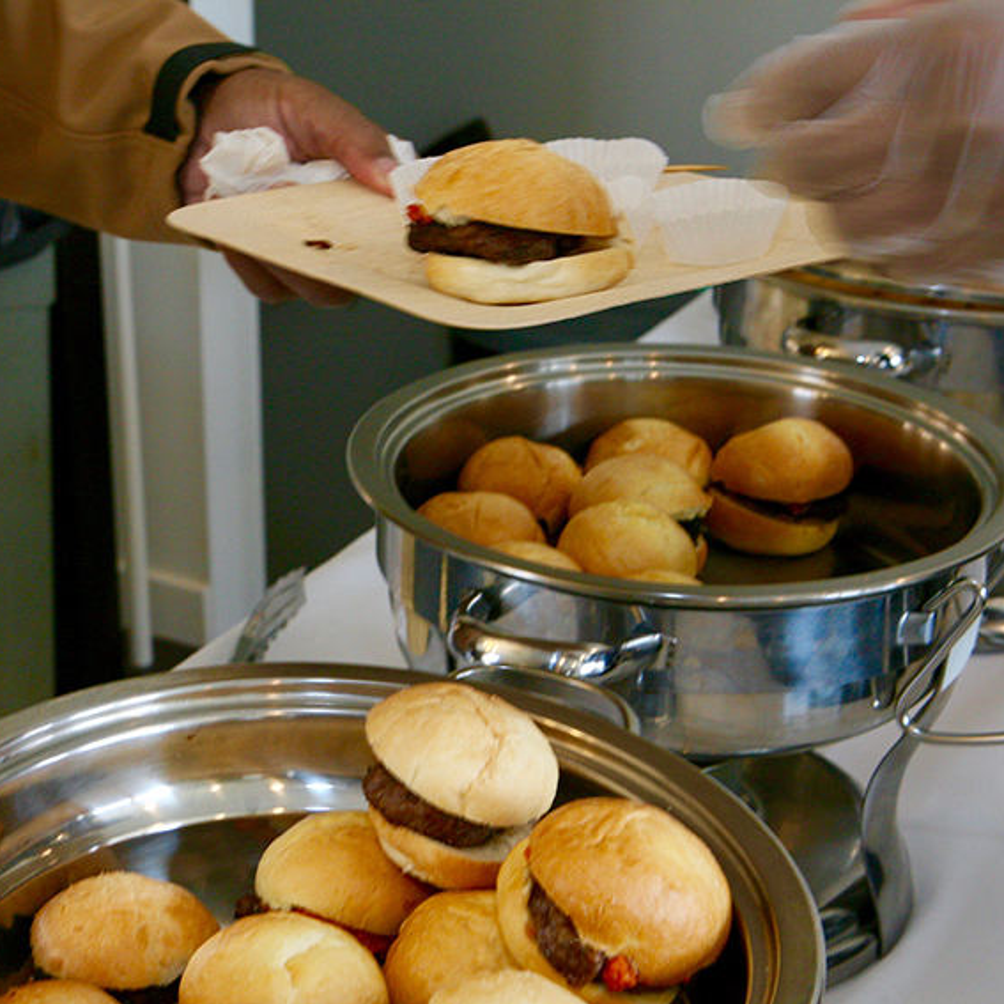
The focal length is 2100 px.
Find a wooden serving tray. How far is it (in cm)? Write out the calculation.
Pixel: (393, 271)
Edges: (169, 220), (840, 255)
Size in the image = √((840 - 169)² + (255 - 220)²) = 672 px
True size ≈ 28.8 cm
Depth = focal length · true size / size in the image = 2100 · 28.8 / 672 = 90.0 cm
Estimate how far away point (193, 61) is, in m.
0.970
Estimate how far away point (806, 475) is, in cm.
89.8
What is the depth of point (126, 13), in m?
0.984
